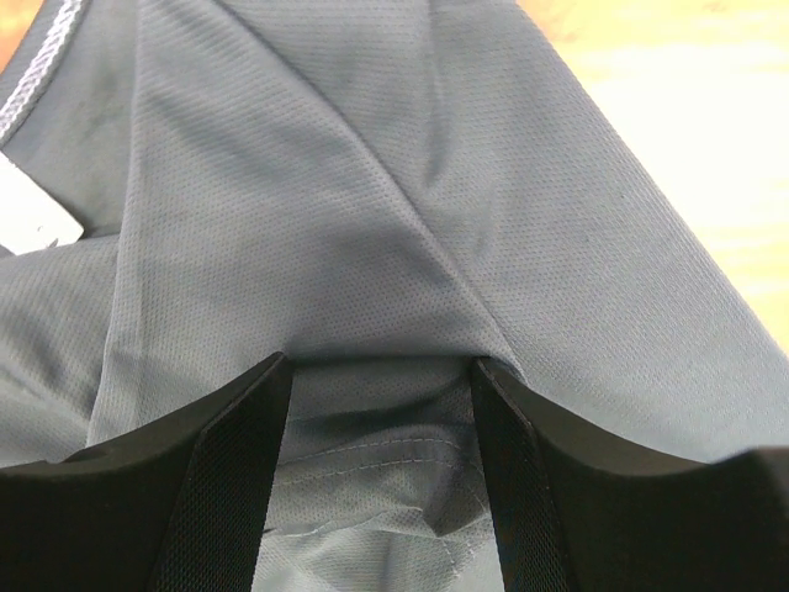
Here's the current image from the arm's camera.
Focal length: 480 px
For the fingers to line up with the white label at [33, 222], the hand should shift four inches left.
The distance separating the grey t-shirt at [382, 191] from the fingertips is two inches.
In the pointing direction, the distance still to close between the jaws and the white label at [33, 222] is one inch.
